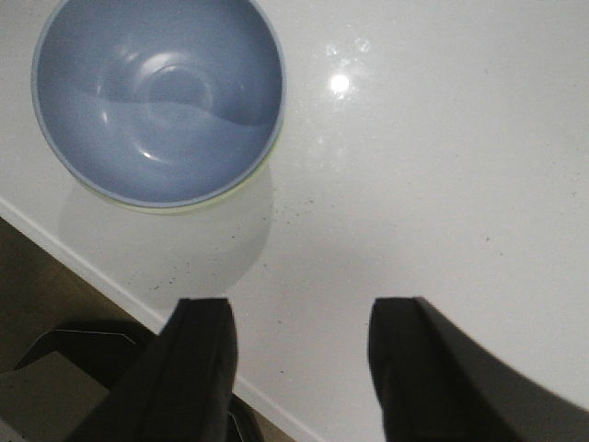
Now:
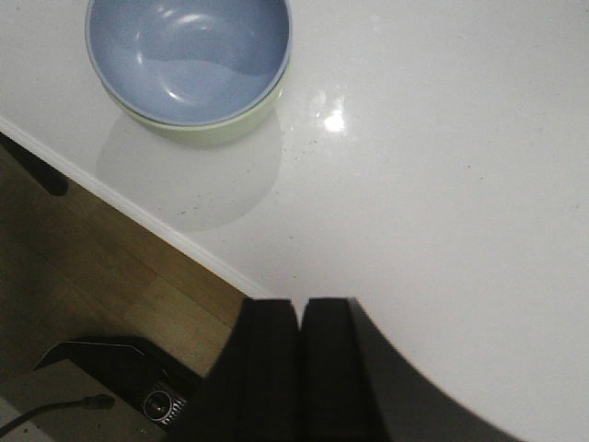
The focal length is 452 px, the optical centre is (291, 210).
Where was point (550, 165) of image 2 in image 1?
[579, 238]
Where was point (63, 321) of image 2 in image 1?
[53, 303]
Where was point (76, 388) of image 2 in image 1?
[64, 385]
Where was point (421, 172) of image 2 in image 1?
[431, 244]
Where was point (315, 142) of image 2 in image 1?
[311, 202]
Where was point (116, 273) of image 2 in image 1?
hidden
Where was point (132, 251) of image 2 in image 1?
hidden
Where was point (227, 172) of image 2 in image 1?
[209, 238]
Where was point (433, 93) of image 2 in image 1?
[449, 144]
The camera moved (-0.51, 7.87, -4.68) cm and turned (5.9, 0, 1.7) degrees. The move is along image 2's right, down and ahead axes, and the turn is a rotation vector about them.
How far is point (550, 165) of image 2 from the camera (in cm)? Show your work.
Match in image 1: (579, 238)
Lens distortion: small
Corrected for the turn = (579, 238) rotated by (-5.9, 0, -1.7) degrees = (584, 276)
Shift in y = 276 - 165 = 111 px
Pixels from centre = 276 - 210 = 66 px
Depth = (focal length * move down - pixels from centre * move ahead) / shift = (452 * 7.87 - 66 * (-4.68)) / 111 = (3557.24 - (-308.88)) / 111 = 3866.12 / 111 = 34.8 cm
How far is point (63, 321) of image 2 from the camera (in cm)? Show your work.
Match in image 1: (53, 303)
Lens distortion: small
Corrected for the turn = (53, 303) rotated by (-5.9, 0, -1.7) degrees = (50, 360)
Shift in y = 360 - 321 = 39 px
Pixels from centre = 360 - 210 = 150 px
Depth = (focal length * move down - pixels from centre * move ahead) / shift = (452 * 7.87 - 150 * (-4.68)) / 39 = (3557.24 - (-702)) / 39 = 4259.24 / 39 = 109.2 cm
